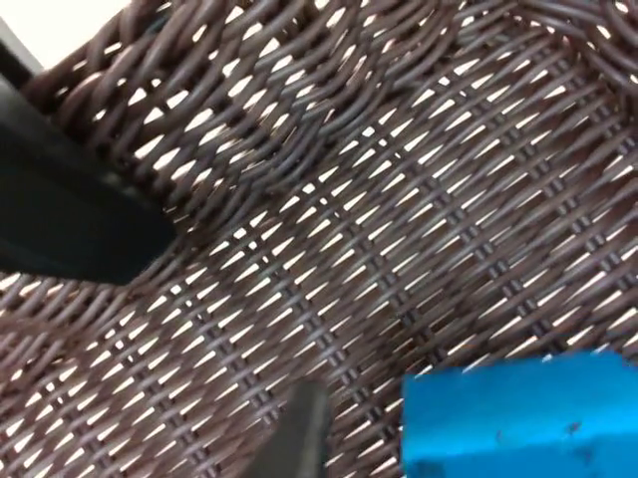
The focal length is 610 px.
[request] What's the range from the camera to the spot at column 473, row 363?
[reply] Roughly 7.3 in
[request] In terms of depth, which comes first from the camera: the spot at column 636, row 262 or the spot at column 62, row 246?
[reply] The spot at column 62, row 246
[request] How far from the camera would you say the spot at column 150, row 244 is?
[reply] Roughly 6.0 in
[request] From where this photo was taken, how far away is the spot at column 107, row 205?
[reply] Roughly 5.4 in
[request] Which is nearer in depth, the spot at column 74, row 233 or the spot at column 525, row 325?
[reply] The spot at column 74, row 233
